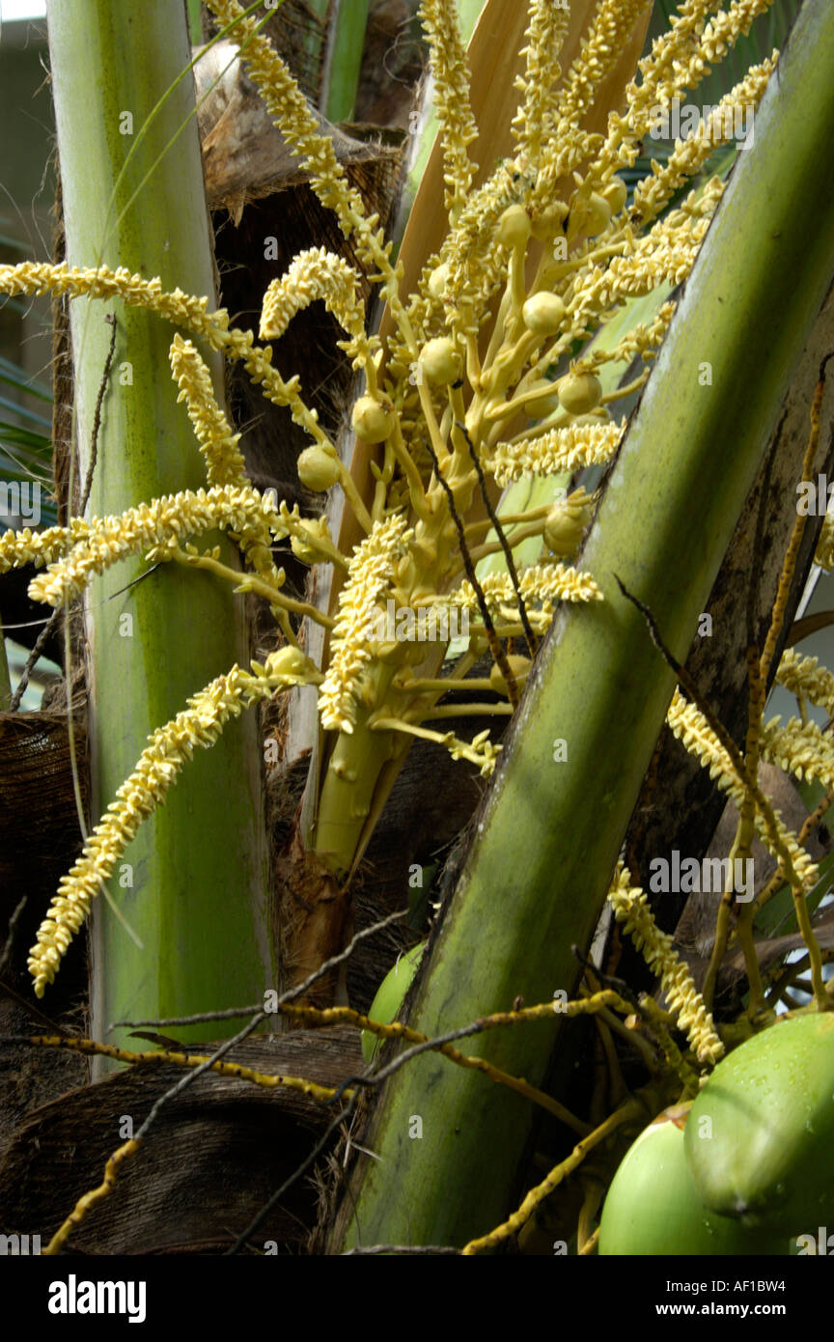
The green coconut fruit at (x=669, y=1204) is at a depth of 1.3m.
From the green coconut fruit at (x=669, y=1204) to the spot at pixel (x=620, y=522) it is 0.5m.
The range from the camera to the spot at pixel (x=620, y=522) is 1.5m.
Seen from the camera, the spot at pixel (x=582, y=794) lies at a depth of 1.5m.
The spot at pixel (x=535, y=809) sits 1.5m from the camera.
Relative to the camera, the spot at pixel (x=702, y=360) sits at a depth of 1.4m.
